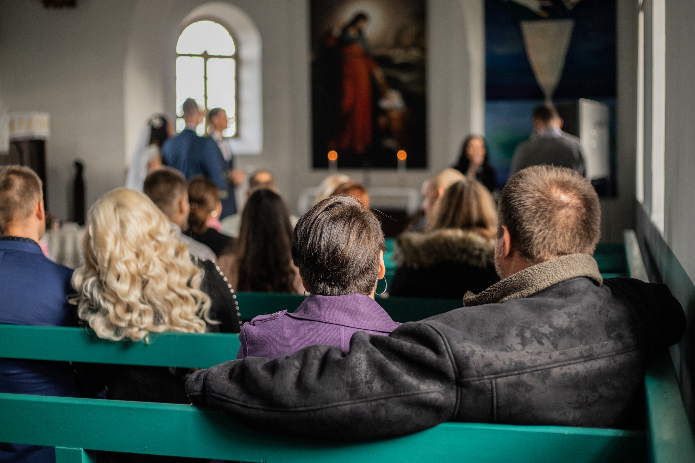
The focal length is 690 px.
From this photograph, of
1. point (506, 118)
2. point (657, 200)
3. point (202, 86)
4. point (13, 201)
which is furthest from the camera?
point (202, 86)

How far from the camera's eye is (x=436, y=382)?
3.86 feet

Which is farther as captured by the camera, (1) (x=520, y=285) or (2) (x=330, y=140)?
(2) (x=330, y=140)

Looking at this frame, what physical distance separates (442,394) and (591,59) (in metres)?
9.01

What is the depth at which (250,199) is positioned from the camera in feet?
11.0

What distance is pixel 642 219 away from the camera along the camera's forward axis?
564 centimetres

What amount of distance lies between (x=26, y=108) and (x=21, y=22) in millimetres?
1154

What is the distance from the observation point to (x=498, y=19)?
960 cm

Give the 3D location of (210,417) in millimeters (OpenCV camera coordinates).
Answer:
(-278, 377, 1394)

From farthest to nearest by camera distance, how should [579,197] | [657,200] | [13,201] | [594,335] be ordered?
1. [657,200]
2. [13,201]
3. [579,197]
4. [594,335]

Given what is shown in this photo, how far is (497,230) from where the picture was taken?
1554 mm

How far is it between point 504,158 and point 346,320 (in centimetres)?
857

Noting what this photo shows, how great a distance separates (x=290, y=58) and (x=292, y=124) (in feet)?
3.51

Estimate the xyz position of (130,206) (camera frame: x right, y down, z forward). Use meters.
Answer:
(-0.74, -0.09, 2.34)

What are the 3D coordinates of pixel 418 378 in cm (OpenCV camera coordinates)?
(12, 25, 117)

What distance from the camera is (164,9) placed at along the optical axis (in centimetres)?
1041

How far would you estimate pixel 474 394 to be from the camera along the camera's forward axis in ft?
3.93

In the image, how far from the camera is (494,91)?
9648 mm

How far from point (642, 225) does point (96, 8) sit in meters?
7.64

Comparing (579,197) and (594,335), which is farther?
(579,197)

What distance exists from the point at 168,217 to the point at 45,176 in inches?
222

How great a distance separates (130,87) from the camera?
31.9 feet

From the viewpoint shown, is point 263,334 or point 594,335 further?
point 263,334
